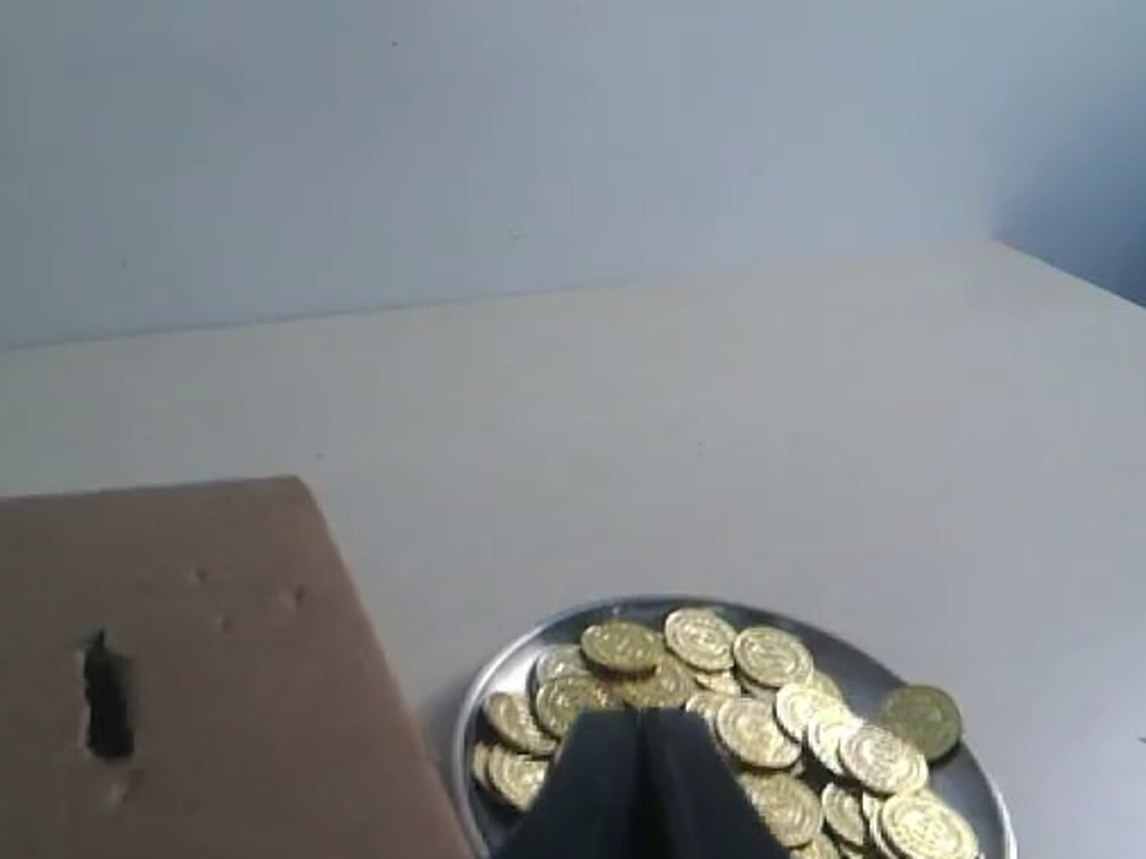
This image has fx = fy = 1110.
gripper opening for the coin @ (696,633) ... 3.0 cm
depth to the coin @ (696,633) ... 47.6 cm
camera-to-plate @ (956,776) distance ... 43.5 cm
